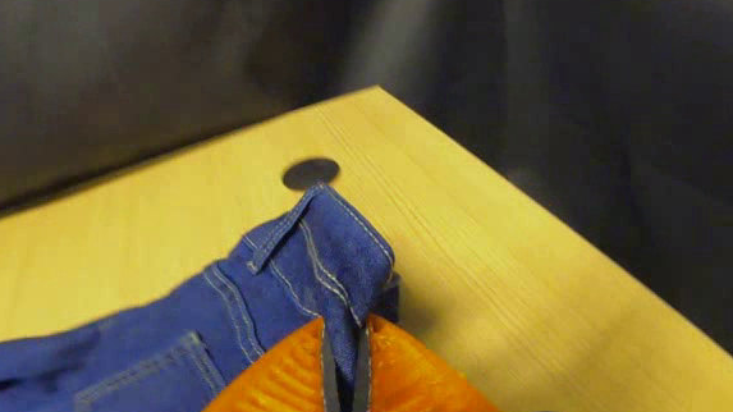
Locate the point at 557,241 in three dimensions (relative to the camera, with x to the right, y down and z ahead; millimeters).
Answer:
(143, 34, 284)

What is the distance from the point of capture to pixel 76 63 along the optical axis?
0.914 feet

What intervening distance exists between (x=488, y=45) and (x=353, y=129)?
0.932 ft

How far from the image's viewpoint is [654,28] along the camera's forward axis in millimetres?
363

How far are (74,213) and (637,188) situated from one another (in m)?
0.750

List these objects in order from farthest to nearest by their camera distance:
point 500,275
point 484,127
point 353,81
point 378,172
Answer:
point 484,127 → point 353,81 → point 378,172 → point 500,275

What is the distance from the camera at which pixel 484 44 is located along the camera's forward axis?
1.805 ft

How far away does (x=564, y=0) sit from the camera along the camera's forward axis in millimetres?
431

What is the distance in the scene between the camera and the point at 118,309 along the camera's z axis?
0.266 metres

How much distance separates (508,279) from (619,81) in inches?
15.43

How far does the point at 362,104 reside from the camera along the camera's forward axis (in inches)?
19.28

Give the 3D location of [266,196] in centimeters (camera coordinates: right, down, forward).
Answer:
(-9.1, -0.9, 36.8)

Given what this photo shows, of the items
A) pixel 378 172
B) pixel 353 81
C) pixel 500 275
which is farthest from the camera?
pixel 353 81

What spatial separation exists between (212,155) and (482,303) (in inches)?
13.25

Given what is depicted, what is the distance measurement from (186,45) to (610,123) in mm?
557

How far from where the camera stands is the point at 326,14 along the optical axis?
0.408 metres

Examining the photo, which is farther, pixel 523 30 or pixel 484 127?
pixel 484 127

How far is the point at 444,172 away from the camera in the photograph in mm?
368

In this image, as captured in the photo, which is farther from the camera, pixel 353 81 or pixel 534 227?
pixel 353 81

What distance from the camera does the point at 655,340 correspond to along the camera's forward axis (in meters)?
0.203

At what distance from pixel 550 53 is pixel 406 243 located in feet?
1.352

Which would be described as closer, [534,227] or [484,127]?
[534,227]

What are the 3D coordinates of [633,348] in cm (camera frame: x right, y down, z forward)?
(16.7, 11.0, 20.3)
